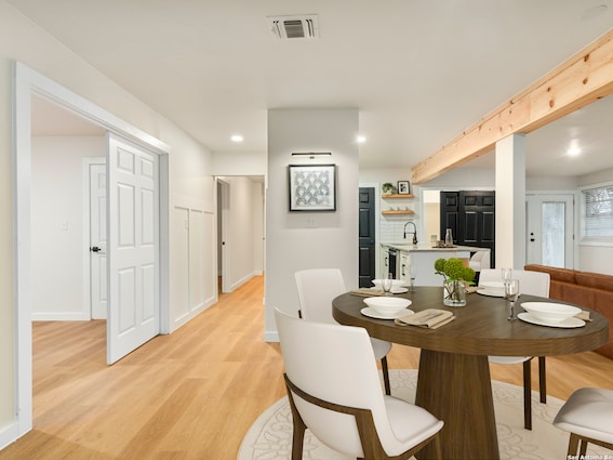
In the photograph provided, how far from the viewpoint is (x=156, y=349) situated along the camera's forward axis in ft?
12.2

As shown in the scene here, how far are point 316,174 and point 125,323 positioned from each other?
93.1 inches

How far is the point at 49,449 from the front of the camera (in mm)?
2019

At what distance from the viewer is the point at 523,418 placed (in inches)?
86.5

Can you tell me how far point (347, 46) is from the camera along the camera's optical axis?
2.52m

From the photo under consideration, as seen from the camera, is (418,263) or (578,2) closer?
(578,2)

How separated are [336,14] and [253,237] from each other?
7657 millimetres

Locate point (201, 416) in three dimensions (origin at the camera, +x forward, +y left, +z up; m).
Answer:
(2.35, 0.67, -1.18)

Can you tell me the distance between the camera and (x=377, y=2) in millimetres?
2046

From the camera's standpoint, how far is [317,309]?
8.42ft

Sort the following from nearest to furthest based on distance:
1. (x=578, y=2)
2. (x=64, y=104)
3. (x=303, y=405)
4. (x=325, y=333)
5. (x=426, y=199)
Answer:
(x=325, y=333) < (x=303, y=405) < (x=578, y=2) < (x=64, y=104) < (x=426, y=199)

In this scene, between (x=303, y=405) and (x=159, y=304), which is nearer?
(x=303, y=405)

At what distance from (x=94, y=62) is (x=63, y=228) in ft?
9.62

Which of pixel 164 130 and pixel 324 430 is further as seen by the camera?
pixel 164 130

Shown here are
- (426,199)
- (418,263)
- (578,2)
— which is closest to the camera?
(578,2)

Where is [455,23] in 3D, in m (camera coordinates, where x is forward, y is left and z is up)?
(2.23, -0.92, 1.27)

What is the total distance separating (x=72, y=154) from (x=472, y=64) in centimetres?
487

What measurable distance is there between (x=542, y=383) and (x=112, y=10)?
3457 millimetres

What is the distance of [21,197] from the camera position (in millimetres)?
2201

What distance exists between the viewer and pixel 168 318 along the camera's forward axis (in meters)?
4.21

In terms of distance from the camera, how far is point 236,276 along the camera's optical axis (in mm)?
7471

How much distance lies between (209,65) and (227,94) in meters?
0.61

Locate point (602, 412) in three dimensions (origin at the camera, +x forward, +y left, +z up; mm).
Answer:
(1344, -1105, -682)
